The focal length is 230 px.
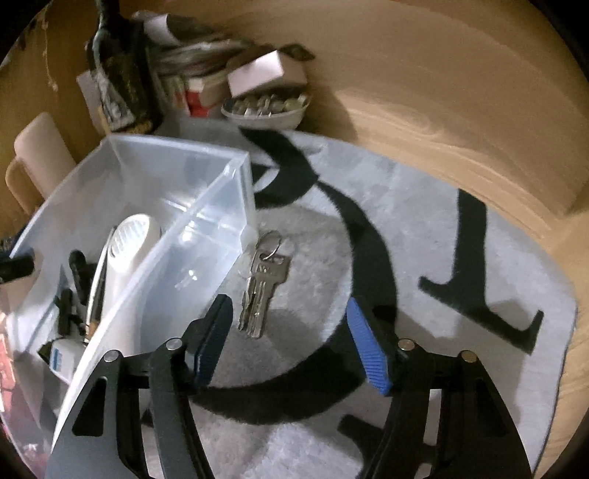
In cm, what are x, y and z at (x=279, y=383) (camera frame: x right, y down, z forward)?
(-0.5, 8.0, 11.3)

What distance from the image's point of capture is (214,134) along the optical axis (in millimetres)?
230

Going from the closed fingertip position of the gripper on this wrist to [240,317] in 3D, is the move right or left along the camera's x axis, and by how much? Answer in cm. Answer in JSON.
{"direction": "left", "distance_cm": 3.1}

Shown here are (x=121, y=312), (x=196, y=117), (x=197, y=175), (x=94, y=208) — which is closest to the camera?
(x=121, y=312)

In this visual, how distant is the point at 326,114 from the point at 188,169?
222 millimetres

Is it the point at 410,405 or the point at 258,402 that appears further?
the point at 258,402

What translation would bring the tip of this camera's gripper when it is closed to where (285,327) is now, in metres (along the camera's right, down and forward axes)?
(-0.003, 0.015, 0.004)

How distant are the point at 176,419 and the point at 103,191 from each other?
21.3cm

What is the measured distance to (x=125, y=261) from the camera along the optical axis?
11.3 centimetres

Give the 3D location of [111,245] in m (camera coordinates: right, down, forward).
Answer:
(-0.120, 0.001, 0.119)

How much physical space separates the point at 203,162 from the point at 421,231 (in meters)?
0.176

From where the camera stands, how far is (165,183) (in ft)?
0.535

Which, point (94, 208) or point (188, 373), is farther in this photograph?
point (94, 208)

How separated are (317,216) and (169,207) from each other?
13.0 cm

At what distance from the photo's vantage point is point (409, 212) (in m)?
0.183

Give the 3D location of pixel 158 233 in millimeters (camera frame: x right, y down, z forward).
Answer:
(-87, -7, 134)

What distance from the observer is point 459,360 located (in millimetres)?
57

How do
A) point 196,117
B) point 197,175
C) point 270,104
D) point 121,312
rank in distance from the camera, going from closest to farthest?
point 121,312 < point 197,175 < point 270,104 < point 196,117

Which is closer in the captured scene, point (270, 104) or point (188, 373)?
point (188, 373)

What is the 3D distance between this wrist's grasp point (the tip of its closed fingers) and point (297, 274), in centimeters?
3.0

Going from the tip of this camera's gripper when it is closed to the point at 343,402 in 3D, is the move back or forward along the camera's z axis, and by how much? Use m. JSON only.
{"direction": "back", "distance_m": 0.024}

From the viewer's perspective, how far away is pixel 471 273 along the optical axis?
14.7cm

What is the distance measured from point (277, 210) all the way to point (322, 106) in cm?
18.5

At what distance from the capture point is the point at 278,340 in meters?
0.129

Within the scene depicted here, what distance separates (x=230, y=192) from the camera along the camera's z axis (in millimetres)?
111

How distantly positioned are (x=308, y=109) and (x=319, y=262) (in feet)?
0.765

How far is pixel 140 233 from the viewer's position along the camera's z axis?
12.6cm
